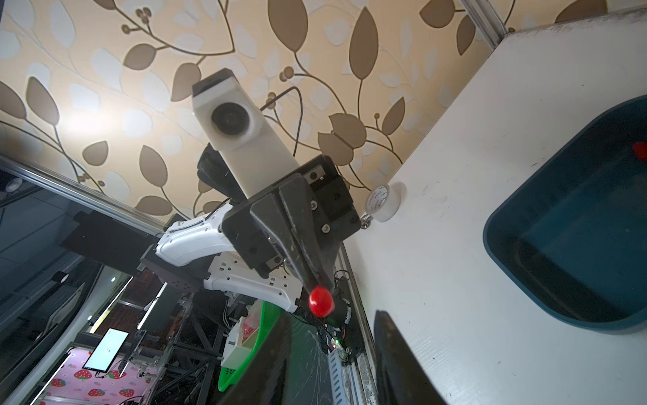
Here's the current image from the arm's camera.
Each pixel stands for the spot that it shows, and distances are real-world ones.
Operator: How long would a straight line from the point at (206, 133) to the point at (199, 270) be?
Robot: 38.5 cm
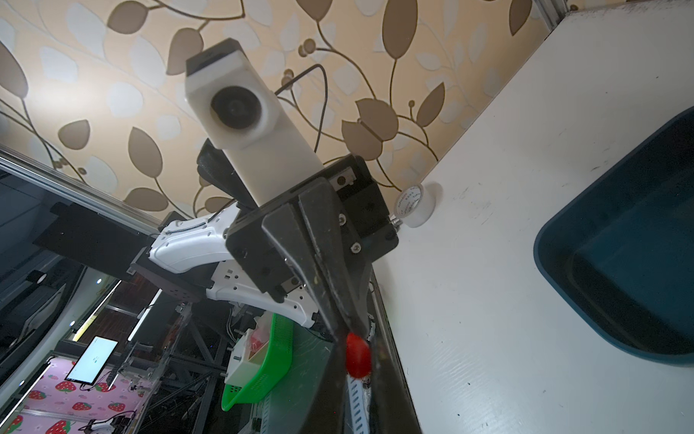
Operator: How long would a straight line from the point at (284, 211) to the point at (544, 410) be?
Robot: 36.5 cm
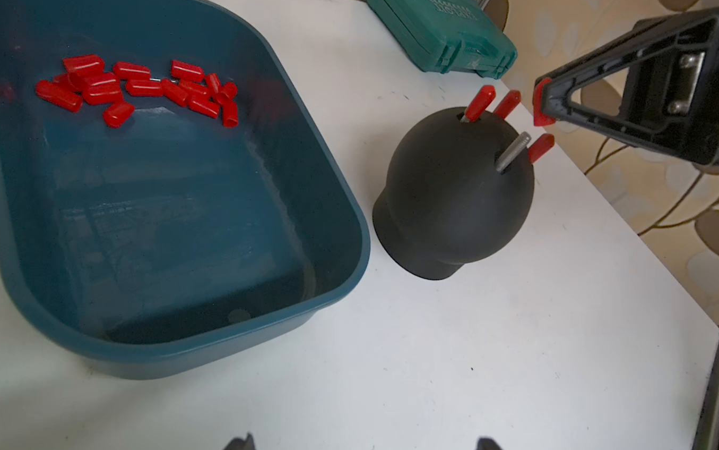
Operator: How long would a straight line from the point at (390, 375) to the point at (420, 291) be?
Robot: 7.9 cm
